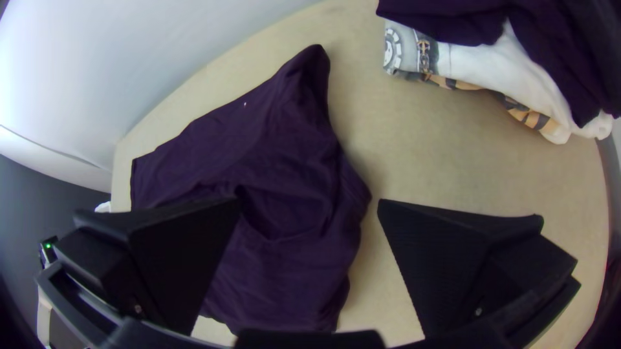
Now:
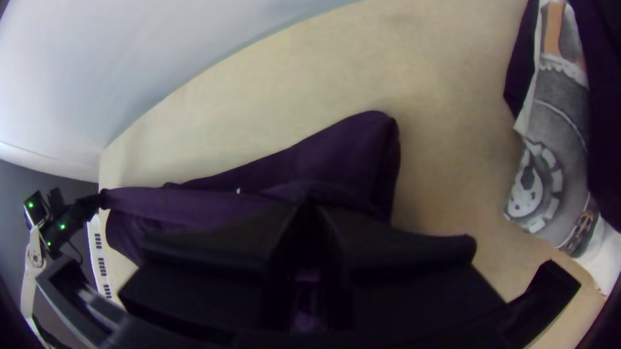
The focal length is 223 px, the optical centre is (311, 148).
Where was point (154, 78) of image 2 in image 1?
[182, 65]
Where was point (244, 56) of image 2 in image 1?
[249, 42]
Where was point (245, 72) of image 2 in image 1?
[250, 50]
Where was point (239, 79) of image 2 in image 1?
[246, 54]
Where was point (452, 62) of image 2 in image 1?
[357, 22]
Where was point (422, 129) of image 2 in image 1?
[340, 52]
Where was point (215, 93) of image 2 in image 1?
[231, 64]
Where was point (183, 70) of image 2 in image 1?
[204, 59]
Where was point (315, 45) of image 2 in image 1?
[289, 30]
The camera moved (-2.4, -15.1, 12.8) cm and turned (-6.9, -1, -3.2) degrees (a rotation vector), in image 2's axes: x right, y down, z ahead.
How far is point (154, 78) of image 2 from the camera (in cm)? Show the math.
Same point in image 1: (182, 65)
Lens distortion: too large to triangulate
Estimated depth ≈ 29.7 cm
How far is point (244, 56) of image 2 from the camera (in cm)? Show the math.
Same point in image 1: (249, 42)
Lens distortion: too large to triangulate
Estimated depth ≈ 23.5 cm
